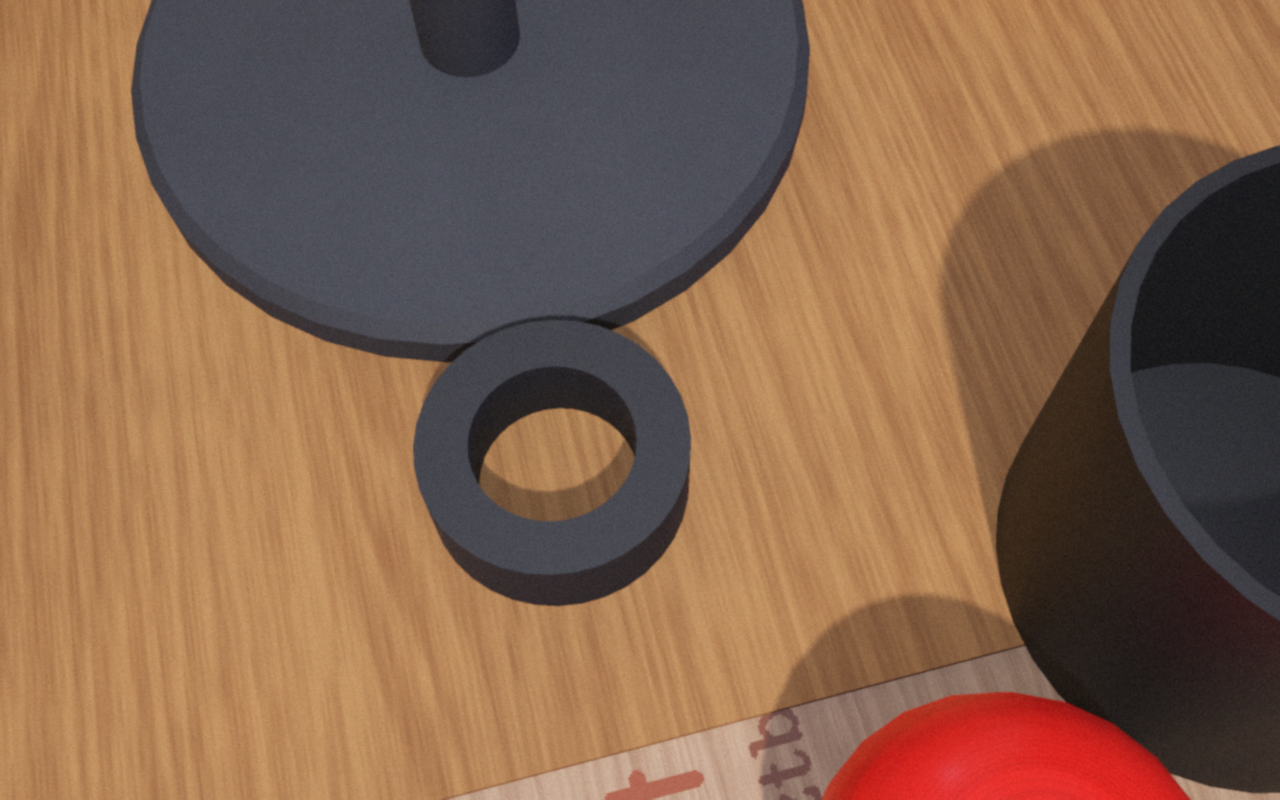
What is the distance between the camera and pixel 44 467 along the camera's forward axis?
0.914 ft

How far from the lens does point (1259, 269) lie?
0.247 metres

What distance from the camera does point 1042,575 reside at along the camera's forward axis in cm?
24.0

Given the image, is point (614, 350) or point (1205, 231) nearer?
point (1205, 231)

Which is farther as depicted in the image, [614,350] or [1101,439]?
[614,350]

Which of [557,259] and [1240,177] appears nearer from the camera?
[1240,177]

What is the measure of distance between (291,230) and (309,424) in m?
0.041

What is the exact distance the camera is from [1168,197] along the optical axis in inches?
11.92

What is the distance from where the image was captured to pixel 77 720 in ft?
0.840

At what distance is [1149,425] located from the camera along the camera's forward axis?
0.274m

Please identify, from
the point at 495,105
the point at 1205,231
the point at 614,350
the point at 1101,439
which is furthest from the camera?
the point at 495,105

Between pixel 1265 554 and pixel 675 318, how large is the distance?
0.410ft

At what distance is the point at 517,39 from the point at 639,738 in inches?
6.07

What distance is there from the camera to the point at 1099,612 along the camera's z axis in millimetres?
223

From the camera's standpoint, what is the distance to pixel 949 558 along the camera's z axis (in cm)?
26.7

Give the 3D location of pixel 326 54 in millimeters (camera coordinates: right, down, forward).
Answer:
(-70, -77, 306)

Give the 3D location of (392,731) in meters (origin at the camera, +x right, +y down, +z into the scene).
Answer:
(-0.046, 0.062, 0.254)

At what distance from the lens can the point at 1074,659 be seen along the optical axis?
0.241 metres

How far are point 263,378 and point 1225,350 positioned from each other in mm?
197

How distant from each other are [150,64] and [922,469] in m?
0.191

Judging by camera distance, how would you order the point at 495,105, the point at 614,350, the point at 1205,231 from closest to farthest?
the point at 1205,231 → the point at 614,350 → the point at 495,105

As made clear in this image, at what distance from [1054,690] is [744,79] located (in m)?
0.143

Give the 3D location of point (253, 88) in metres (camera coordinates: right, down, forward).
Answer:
(-0.085, -0.069, 0.302)
